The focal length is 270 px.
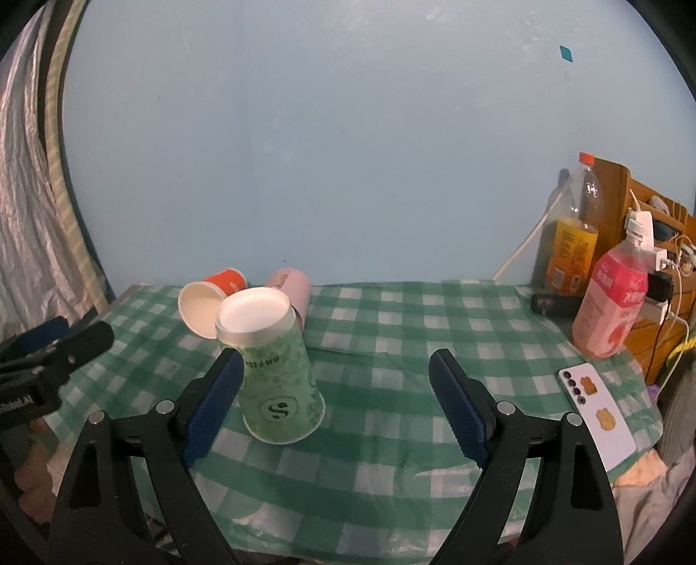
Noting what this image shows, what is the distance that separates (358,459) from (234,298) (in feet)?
0.578

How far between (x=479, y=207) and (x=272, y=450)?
1.438 ft

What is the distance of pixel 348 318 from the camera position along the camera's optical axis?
0.391 metres

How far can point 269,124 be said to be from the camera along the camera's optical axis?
1.155 ft

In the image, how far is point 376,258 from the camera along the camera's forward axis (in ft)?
1.470

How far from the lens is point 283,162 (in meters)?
0.382

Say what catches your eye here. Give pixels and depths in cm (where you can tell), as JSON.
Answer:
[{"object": "orange paper cup", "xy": [209, 300], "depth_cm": 38.5}, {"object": "white phone", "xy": [600, 417]}, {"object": "pink bottle", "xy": [614, 300]}, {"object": "pink mug", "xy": [294, 291]}, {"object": "orange-capped bottle", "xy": [574, 235]}]

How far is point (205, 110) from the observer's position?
0.341m

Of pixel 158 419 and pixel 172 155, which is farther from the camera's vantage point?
pixel 172 155

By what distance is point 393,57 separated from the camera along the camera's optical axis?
28.2 centimetres

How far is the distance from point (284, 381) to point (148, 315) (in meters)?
0.381

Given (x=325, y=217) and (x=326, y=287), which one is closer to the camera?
(x=325, y=217)

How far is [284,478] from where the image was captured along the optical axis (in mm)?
185

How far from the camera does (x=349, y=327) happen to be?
0.373 metres

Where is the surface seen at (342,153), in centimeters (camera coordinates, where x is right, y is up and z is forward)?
(0.7, 19.1, 36.8)

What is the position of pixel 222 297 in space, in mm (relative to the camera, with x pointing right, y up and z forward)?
(-151, -20, 332)

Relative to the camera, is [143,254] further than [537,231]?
Yes

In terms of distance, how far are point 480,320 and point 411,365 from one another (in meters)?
0.147
